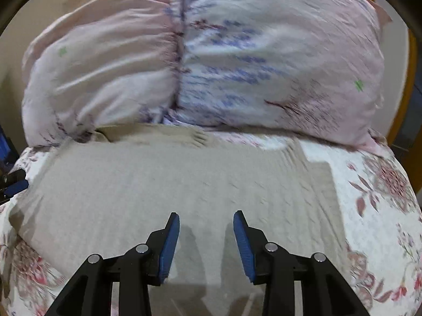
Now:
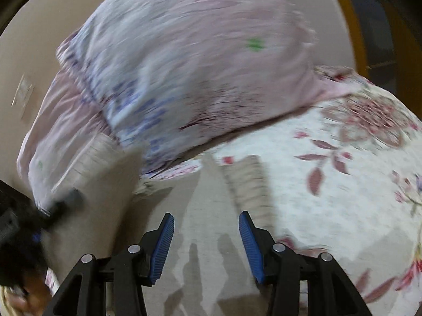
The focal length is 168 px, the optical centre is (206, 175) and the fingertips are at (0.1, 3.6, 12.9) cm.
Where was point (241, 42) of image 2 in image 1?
[353, 76]
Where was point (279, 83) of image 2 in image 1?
[355, 121]
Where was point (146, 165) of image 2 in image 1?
[200, 115]
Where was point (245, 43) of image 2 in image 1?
[355, 78]
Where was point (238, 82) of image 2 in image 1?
[335, 100]
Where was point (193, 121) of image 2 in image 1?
[281, 103]
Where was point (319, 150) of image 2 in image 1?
[362, 185]
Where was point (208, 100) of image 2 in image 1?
[305, 96]
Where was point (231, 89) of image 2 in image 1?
[328, 101]
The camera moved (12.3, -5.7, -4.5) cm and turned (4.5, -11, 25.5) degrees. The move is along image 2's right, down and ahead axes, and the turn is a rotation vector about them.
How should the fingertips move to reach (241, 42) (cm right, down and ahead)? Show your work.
Match in image 1: (353, 76)
Lens distortion: too large to triangulate
Estimated depth: about 17.3 cm
Right of the camera: about 4.8 cm
Down from the camera: about -18.2 cm
Offset = (right, down, depth) - fingertips = (4.8, -18.2, 17.3) - (0.1, 3.6, 12.9) = (4.7, -21.8, 4.4) cm
Between the fingers? no
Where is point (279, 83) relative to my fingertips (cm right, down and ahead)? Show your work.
Match in image 1: (355, 121)
Lens distortion: too large to triangulate
Estimated depth: about 20.7 cm
Right of the camera: about 11.0 cm
Down from the camera: about -13.7 cm
Offset = (right, down, depth) - fingertips = (11.0, -13.7, 20.7) - (0.1, 3.6, 12.9) = (10.9, -17.3, 7.8) cm
Between the fingers? no
